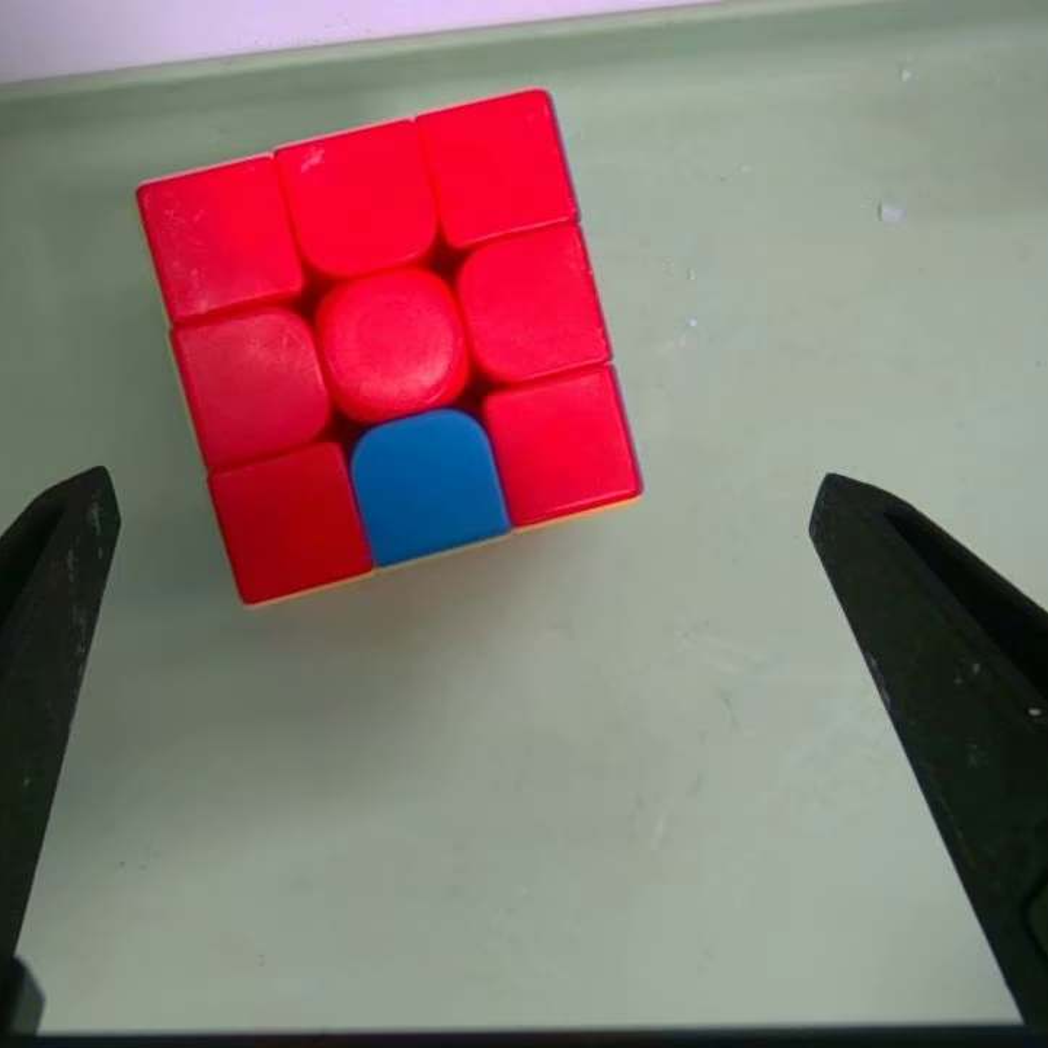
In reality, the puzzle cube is 0.055 meters wide.
